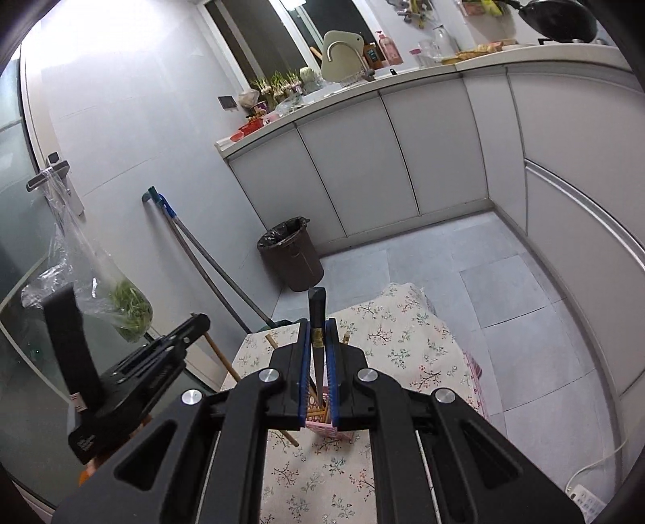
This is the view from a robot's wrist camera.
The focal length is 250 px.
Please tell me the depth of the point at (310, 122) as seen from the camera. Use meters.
0.977
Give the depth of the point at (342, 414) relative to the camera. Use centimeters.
6.4
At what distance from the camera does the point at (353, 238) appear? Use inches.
52.1
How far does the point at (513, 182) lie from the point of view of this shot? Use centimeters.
71.2
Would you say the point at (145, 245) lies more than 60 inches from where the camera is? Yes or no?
no
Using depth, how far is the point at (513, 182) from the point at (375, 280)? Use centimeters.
75.3
